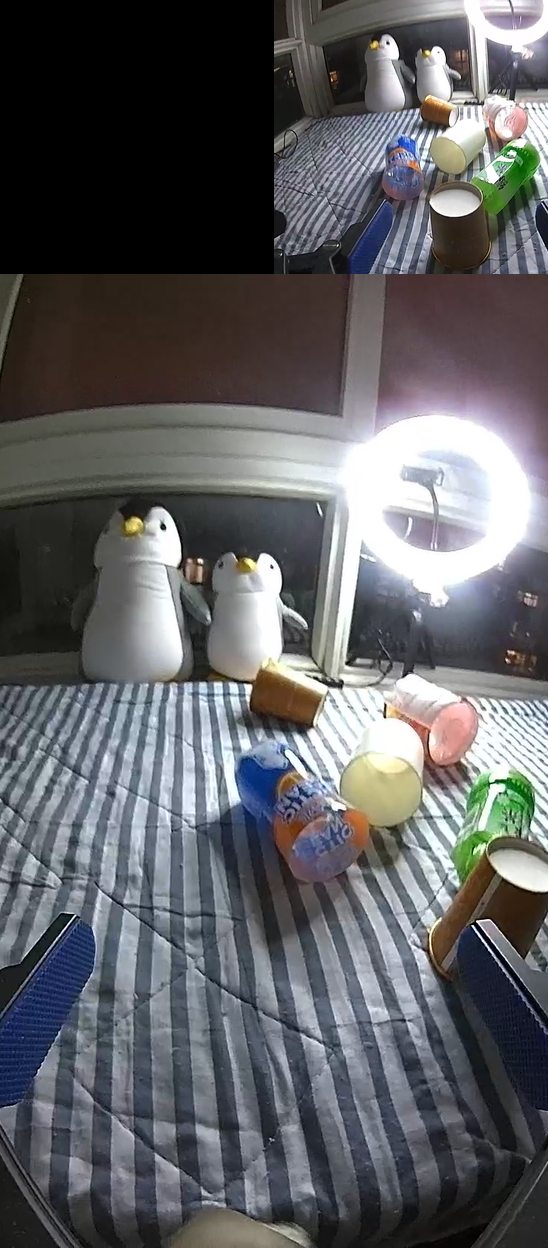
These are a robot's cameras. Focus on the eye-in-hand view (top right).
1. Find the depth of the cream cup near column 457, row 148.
The range from the camera to the cream cup near column 457, row 148 is 35.0 cm.
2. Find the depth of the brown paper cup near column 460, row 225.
The range from the camera to the brown paper cup near column 460, row 225 is 18.5 cm.
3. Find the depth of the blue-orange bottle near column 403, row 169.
The range from the camera to the blue-orange bottle near column 403, row 169 is 32.7 cm.
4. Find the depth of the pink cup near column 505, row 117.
The range from the camera to the pink cup near column 505, row 117 is 42.0 cm.
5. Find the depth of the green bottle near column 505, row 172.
The range from the camera to the green bottle near column 505, row 172 is 26.4 cm.
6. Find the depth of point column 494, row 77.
The range from the camera to point column 494, row 77 is 72.5 cm.
